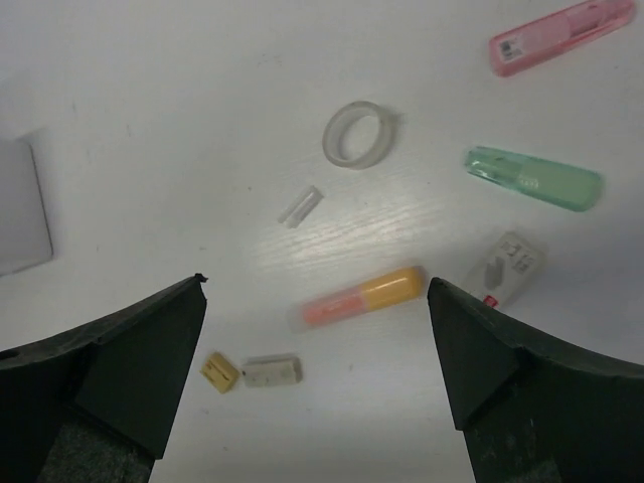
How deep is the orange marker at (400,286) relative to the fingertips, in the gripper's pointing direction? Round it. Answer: 0.08 metres
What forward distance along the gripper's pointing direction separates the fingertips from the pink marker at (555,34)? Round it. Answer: 0.19 metres
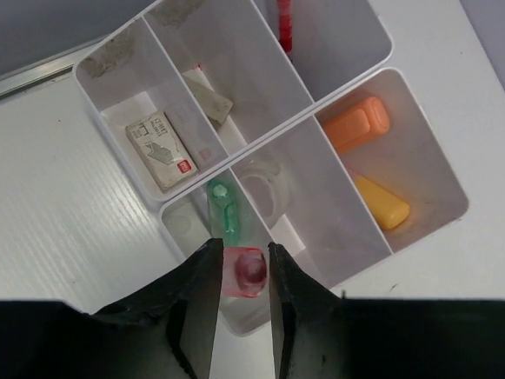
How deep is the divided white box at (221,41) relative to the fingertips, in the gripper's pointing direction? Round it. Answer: 0.15 metres
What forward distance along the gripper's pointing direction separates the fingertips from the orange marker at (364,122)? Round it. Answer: 0.08 metres
